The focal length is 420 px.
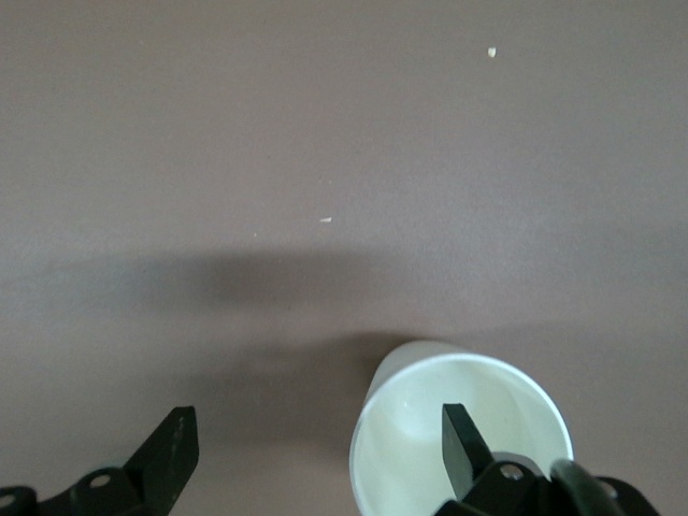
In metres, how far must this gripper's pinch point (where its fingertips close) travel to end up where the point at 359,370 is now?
0.061

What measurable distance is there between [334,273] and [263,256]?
39mm

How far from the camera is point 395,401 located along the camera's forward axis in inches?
8.56

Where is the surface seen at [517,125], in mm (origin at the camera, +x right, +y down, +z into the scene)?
(91, -72, 220)

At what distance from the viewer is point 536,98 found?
220mm

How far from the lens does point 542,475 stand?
105mm

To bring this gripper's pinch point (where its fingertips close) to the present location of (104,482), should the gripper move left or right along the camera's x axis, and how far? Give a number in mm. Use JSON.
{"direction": "left", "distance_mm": 49}

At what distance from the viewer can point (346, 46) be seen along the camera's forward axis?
22.3 cm

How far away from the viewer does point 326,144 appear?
22.3 centimetres

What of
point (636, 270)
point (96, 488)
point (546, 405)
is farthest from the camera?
point (636, 270)

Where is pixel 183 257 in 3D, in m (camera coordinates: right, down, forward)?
(-0.089, -0.001, 0.225)

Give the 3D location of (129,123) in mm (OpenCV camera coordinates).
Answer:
(-119, -75, 226)

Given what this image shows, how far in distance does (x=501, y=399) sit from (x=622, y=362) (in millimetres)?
75

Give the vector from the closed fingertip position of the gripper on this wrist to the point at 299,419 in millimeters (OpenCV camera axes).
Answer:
(-15, 27, 60)

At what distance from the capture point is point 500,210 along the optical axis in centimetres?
22.0

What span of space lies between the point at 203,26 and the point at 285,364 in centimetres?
19.0

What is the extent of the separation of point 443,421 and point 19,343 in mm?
231

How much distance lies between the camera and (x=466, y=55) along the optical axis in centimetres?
22.1

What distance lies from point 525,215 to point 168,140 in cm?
19.6

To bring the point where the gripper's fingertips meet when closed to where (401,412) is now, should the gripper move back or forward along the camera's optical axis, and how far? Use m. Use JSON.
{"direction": "forward", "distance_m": 0.053}

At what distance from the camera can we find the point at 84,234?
8.94 inches

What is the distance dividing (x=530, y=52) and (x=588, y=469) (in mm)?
224

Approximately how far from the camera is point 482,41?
22.0 cm

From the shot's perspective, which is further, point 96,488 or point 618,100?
point 618,100

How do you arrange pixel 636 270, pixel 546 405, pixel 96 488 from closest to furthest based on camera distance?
1. pixel 96 488
2. pixel 546 405
3. pixel 636 270

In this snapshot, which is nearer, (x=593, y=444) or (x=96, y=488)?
(x=96, y=488)

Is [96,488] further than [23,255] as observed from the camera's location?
No
